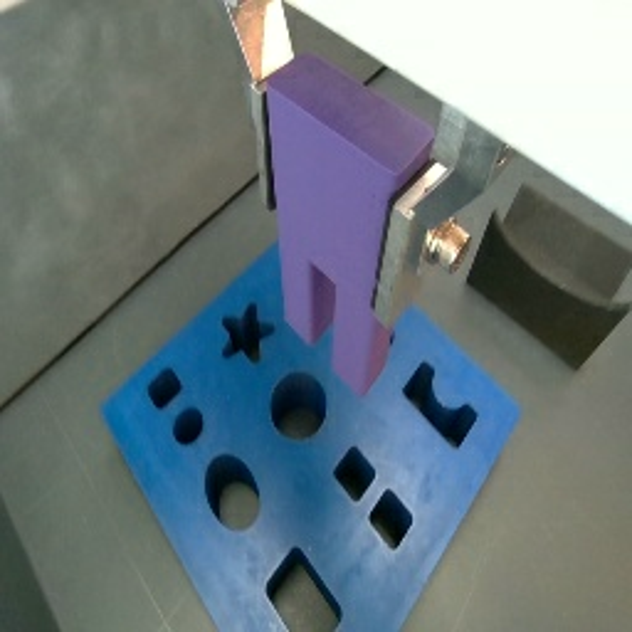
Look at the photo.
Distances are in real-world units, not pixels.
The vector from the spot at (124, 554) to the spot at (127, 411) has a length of 8.3 centimetres.
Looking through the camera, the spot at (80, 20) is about 36.1 centimetres away.
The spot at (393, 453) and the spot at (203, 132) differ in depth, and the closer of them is the spot at (393, 453).
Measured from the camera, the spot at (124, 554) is 29.4 centimetres away.
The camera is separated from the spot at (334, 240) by 14.2 centimetres.
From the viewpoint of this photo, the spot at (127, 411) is 29.1 centimetres away.
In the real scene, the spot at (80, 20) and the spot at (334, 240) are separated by 36.7 centimetres, point to point.
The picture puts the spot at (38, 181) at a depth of 34.9 centimetres.
